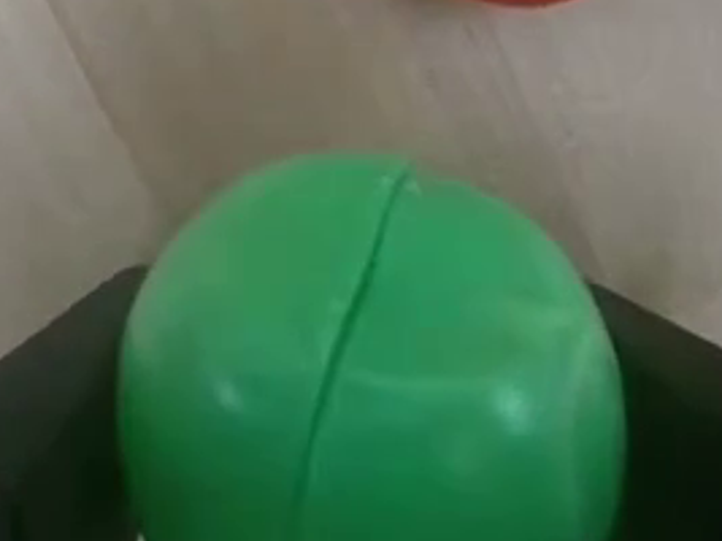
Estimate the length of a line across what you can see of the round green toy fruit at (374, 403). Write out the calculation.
Real size ≈ 4.4 cm
Endpoints: (120, 403), (620, 403)
Size in pixels = 620 − 120 = 500 px
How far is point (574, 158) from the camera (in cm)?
11.2
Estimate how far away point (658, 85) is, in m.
0.111
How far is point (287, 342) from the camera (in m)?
0.072
